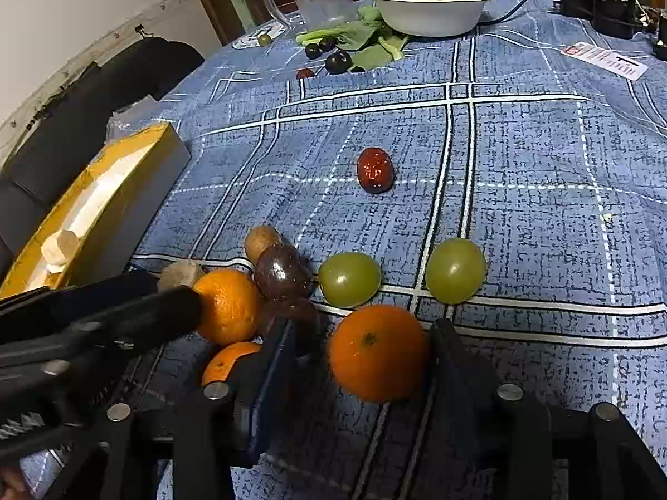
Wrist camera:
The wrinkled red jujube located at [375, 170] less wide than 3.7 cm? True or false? true
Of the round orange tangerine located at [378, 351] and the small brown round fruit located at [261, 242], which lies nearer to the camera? the round orange tangerine
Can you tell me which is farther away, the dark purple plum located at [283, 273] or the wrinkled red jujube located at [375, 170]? the wrinkled red jujube
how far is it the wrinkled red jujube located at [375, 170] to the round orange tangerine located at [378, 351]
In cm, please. about 10.8 cm
